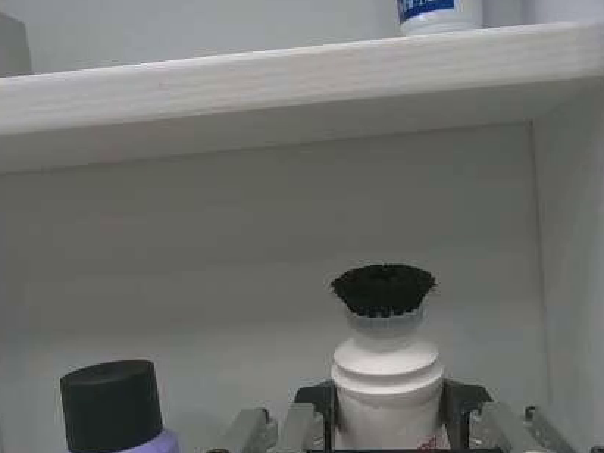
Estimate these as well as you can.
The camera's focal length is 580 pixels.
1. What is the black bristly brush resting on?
On top of the white bottle
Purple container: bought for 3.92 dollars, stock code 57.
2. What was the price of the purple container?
3.92 dollars
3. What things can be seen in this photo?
White shelves, bottles, a black brush, a gripper
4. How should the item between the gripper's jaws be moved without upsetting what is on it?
Keep it upright and move it slowly so that the piece on top doesn't fall off.
5. please estimate depth for the point at (110, 408)
No need to be exact. Don't use digits.
Twenty centimetres
